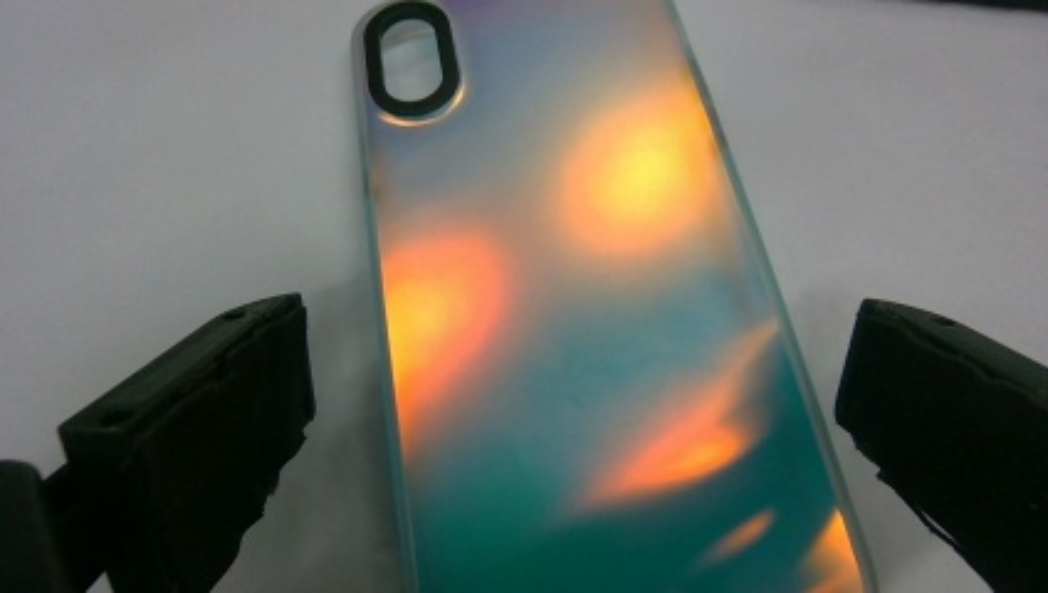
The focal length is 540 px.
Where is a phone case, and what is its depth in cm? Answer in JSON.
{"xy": [616, 465], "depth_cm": 8.7}
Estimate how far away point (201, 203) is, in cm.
11.8
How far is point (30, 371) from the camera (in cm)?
10.6
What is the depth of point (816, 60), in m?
0.129
